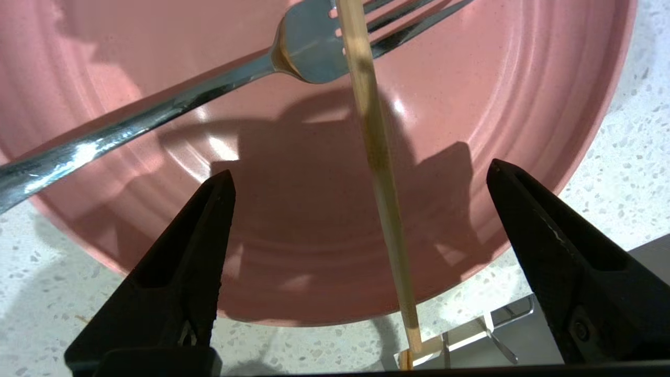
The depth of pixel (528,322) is 542 millimeters.
